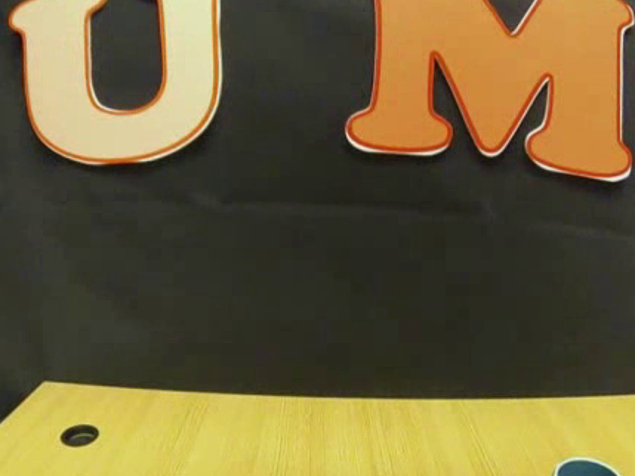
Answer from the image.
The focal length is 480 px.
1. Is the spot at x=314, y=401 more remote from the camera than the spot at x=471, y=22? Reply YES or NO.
YES
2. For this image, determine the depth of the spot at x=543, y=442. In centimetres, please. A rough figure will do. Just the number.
51
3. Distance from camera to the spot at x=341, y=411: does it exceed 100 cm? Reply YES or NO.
NO
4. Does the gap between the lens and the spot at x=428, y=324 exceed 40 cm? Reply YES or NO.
YES
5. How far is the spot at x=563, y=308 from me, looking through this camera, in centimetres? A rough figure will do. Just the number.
59
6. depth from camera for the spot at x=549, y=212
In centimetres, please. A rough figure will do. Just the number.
55
